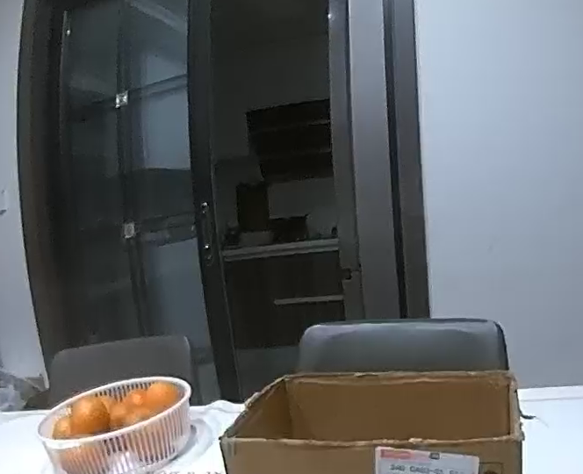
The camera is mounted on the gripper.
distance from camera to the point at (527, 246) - 1.48 metres
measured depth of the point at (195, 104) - 1.86 metres
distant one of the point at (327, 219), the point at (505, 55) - the point at (327, 219)
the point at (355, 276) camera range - 1.88 metres
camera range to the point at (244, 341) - 3.77 metres
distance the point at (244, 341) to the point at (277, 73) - 1.89 metres
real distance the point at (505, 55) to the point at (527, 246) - 0.59 metres
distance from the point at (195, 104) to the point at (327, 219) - 2.13 metres
